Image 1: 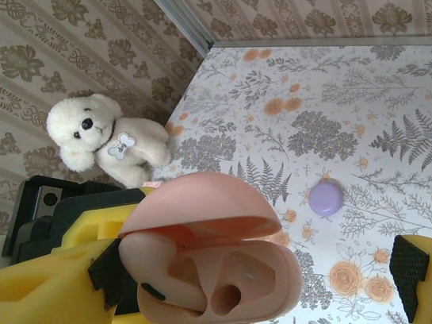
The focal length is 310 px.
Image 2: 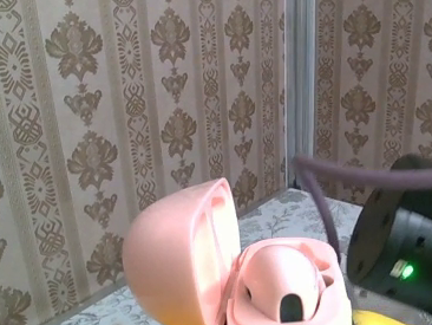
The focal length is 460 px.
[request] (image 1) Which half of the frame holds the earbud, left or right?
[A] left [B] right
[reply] A
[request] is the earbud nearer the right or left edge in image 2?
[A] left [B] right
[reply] B
